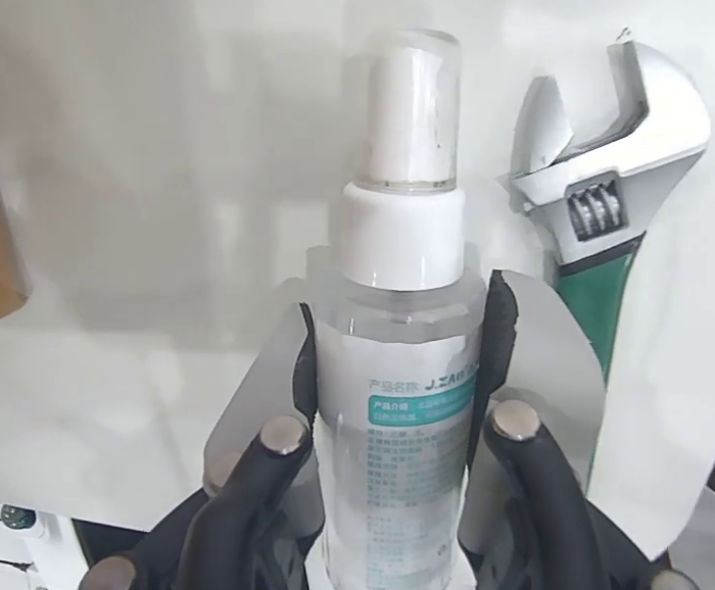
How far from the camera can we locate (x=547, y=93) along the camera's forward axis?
0.11 metres

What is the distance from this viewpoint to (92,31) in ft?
0.43

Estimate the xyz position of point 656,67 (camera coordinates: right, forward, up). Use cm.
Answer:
(6.4, 10.2, 5.0)

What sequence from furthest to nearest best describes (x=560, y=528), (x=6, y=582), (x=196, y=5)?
(x=6, y=582)
(x=196, y=5)
(x=560, y=528)

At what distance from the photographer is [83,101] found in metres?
0.14

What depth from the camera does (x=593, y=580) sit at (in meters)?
0.06

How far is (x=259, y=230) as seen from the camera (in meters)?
0.14

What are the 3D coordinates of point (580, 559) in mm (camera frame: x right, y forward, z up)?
(30, 62, -36)

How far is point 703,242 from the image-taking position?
116 mm

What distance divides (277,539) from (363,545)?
45mm

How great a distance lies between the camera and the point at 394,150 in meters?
0.09

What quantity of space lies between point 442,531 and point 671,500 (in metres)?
0.09

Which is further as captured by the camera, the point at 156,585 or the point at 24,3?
the point at 24,3

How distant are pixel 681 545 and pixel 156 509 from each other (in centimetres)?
103.3

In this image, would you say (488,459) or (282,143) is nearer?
(488,459)

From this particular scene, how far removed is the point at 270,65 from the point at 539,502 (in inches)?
4.54

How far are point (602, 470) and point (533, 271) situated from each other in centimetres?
7.2

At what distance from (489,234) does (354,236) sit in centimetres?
4.7

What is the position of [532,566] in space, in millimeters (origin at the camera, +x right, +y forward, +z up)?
(24, 65, -39)

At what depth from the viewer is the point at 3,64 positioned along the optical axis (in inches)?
5.56

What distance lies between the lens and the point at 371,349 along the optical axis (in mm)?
98

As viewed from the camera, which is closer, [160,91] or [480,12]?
[480,12]

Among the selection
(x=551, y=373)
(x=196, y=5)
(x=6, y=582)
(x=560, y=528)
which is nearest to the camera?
(x=560, y=528)
